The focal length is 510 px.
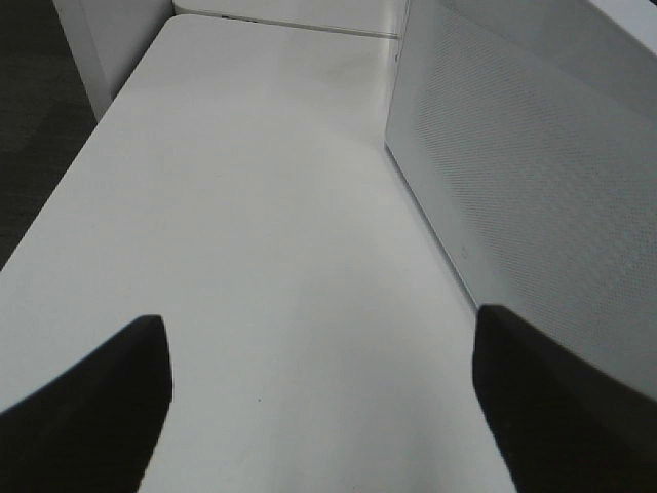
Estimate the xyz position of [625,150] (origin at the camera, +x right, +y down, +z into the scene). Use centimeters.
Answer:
(14.9, -3.7, 25.5)

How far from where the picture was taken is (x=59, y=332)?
0.391m

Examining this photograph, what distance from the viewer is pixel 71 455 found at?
0.252 ft

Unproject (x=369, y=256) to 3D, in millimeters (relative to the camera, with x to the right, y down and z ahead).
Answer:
(38, 29, 453)

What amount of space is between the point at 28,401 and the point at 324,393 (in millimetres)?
305

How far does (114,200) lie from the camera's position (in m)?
0.482

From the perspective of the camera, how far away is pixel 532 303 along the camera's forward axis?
0.353 metres

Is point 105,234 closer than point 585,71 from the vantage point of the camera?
No

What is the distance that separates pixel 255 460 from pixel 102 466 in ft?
0.903

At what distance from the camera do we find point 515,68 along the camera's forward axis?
0.323 m

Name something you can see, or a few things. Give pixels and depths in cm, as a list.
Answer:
- perforated microwave side wall [534,185]: 32.8 cm

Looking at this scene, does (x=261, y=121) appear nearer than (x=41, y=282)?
No

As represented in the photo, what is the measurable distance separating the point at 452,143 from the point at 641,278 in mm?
189

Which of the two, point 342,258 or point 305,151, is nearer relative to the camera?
point 342,258

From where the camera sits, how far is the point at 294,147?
0.543 m

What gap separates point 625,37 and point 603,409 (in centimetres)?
22.7

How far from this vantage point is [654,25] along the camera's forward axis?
0.244 meters

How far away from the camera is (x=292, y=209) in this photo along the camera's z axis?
485mm
